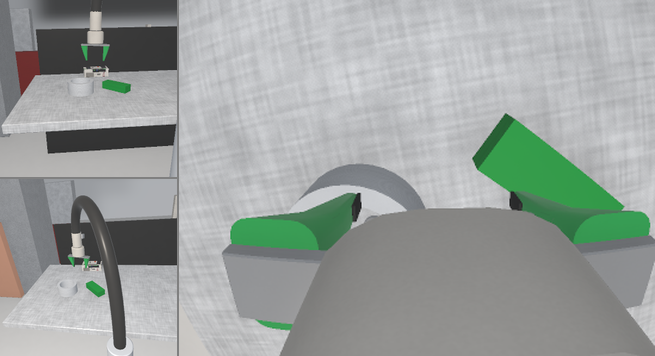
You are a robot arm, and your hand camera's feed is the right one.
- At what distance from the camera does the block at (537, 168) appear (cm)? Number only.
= 23.1
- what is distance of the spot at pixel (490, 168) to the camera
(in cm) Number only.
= 23.2
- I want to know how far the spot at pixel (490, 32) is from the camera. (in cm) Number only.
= 23.1
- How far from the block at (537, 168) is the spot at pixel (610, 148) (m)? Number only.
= 0.077
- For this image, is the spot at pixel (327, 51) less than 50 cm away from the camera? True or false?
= True
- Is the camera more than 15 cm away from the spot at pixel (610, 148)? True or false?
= True
